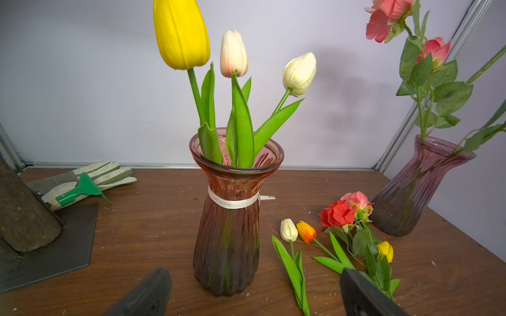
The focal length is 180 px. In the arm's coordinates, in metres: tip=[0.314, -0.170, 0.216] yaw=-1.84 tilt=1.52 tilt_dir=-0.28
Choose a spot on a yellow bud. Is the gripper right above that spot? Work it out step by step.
Yellow bud: at (180, 24)
Spot straight below the gripper: below the image
Offset right in the image ≈ -0.063 m
Offset up in the image ≈ 0.079 m
Image right, in the arm's axes = (cos(yaw), sin(yaw)) = (cos(-1.84), sin(-1.84)) = (-0.266, -0.964)
Image up, in the arm's axes = (-sin(yaw), cos(yaw)) = (0.964, -0.266)
Move = offset right × image right + offset up × image up = -0.063 × (-0.266, -0.964) + 0.079 × (0.964, -0.266) = (0.093, 0.040) m
New position = tip + move = (0.314, -0.170) + (0.093, 0.040) = (0.407, -0.130) m
Length of the move = √(0.093² + 0.040²) = 0.101 m
Lined up (within 0.02 m)? 0.101 ≥ 0.02, so no
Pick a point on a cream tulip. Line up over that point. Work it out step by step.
Cream tulip: at (299, 71)
Spot straight below the gripper: below the image
Offset right in the image ≈ 0.035 m
Offset up in the image ≈ 0.161 m
Image right, in the arm's axes = (cos(yaw), sin(yaw)) = (cos(-1.84), sin(-1.84)) = (-0.266, -0.964)
Image up, in the arm's axes = (-sin(yaw), cos(yaw)) = (0.964, -0.266)
Move = offset right × image right + offset up × image up = 0.035 × (-0.266, -0.964) + 0.161 × (0.964, -0.266) = (0.146, -0.077) m
New position = tip + move = (0.314, -0.170) + (0.146, -0.077) = (0.460, -0.247) m
Length of the move = √(0.146² + (-0.077)²) = 0.165 m
Lined up before the move (within 0.02 m)? 0.165 ≥ 0.02, so no
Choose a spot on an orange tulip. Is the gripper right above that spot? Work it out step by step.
Orange tulip: at (306, 231)
Spot straight below the gripper: below the image
Offset right in the image ≈ 0.146 m
Offset up in the image ≈ 0.208 m
Image right, in the arm's axes = (cos(yaw), sin(yaw)) = (cos(-1.84), sin(-1.84)) = (-0.266, -0.964)
Image up, in the arm's axes = (-sin(yaw), cos(yaw)) = (0.964, -0.266)
Move = offset right × image right + offset up × image up = 0.146 × (-0.266, -0.964) + 0.208 × (0.964, -0.266) = (0.162, -0.196) m
New position = tip + move = (0.314, -0.170) + (0.162, -0.196) = (0.476, -0.366) m
Length of the move = √(0.162² + (-0.196)²) = 0.254 m
Lined up (within 0.02 m)? 0.254 ≥ 0.02, so no
